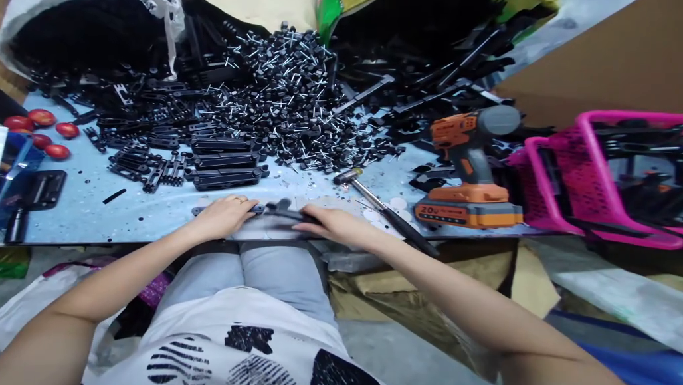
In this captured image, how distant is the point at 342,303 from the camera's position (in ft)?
3.229

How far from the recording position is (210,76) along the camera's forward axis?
1.387 ft

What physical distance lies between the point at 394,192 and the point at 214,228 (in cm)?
40.2

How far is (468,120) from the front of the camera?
1.427ft

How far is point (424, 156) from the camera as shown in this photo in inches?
24.93

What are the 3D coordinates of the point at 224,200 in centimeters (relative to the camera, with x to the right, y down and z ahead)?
(-19.3, 2.0, 32.9)

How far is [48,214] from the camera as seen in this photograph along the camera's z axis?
211 millimetres

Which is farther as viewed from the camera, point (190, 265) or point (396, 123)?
point (396, 123)

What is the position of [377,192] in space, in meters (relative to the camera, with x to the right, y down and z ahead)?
(0.066, -0.001, 0.535)

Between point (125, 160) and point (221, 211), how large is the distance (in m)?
0.279

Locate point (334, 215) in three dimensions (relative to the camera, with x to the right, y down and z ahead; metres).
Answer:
(-0.013, 0.048, 0.358)

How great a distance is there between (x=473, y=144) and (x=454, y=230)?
232 mm

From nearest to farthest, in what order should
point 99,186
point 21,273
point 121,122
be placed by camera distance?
point 99,186
point 121,122
point 21,273

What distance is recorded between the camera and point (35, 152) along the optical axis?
20.8 cm

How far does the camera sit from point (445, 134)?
0.475 metres

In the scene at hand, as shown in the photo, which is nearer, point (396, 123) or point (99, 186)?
point (99, 186)

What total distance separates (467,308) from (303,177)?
330mm

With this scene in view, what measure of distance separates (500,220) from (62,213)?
75.9 cm

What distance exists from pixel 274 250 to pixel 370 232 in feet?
0.616

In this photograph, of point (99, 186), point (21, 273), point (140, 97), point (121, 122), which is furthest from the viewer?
point (21, 273)

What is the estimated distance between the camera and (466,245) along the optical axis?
2.595 feet

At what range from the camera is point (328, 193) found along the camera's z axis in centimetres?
48.4
